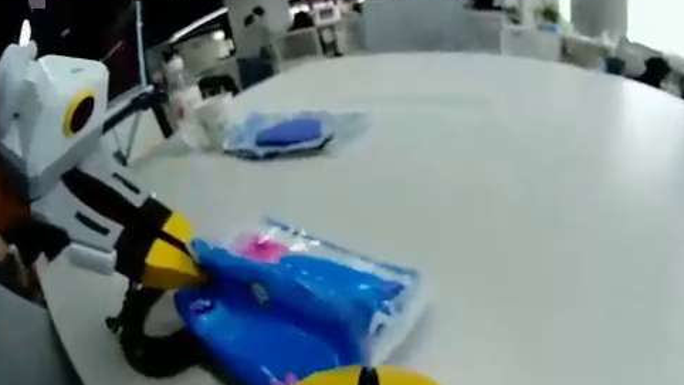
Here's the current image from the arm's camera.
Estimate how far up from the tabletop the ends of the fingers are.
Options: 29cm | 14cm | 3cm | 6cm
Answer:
3cm
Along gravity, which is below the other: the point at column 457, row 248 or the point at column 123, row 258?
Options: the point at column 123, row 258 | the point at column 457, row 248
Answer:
the point at column 457, row 248
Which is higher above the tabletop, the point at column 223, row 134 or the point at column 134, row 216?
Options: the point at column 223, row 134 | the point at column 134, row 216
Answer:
the point at column 134, row 216
